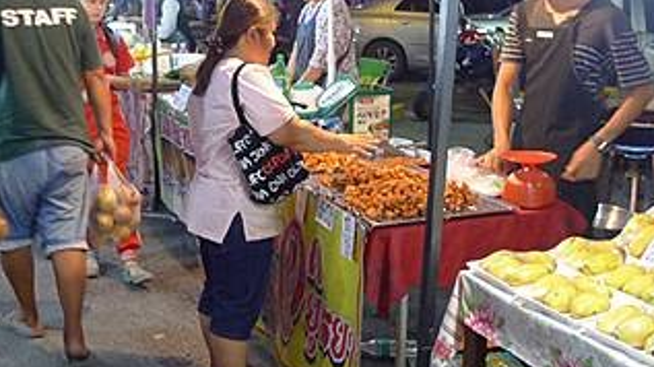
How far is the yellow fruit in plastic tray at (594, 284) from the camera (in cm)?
270.1
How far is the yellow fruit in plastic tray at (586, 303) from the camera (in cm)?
256.2
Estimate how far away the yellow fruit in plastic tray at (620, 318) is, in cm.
244.0
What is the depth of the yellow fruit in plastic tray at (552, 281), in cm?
273.5
